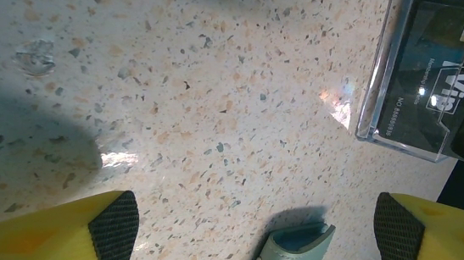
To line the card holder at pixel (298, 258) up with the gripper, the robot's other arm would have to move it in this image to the left.
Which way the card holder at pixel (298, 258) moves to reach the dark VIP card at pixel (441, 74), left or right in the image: right.
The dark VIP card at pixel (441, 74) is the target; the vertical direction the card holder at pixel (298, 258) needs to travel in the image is up.
